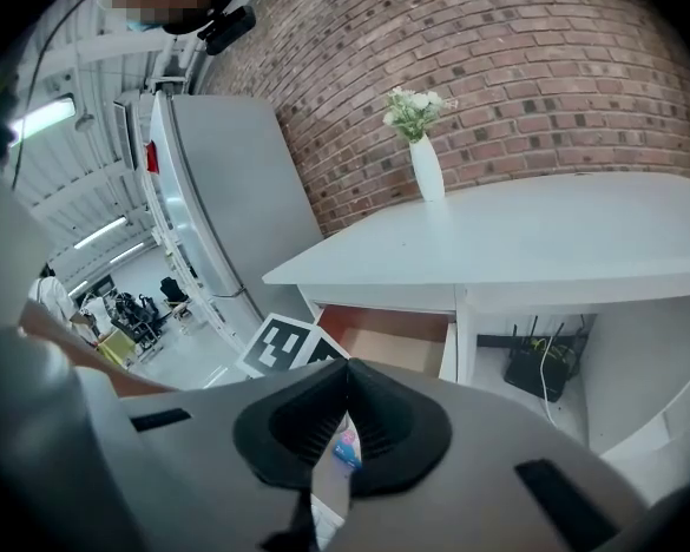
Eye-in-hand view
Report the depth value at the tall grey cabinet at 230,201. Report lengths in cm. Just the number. 56.7
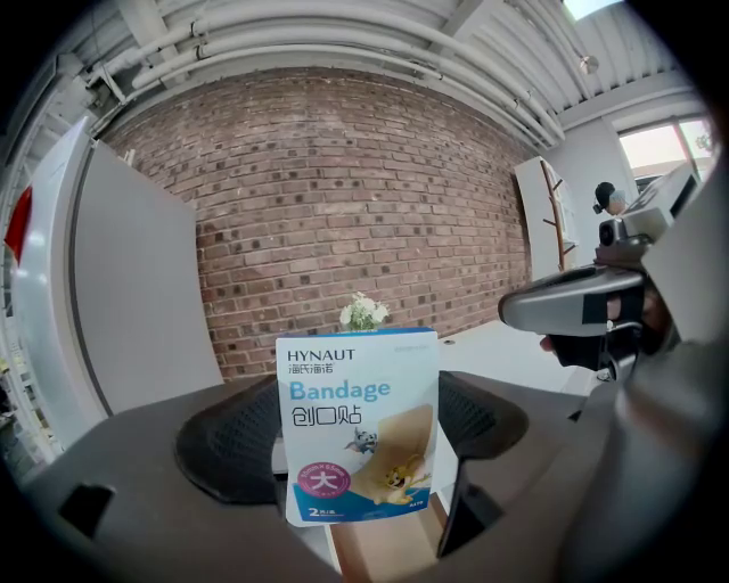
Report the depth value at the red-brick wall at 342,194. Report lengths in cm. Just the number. 70.7
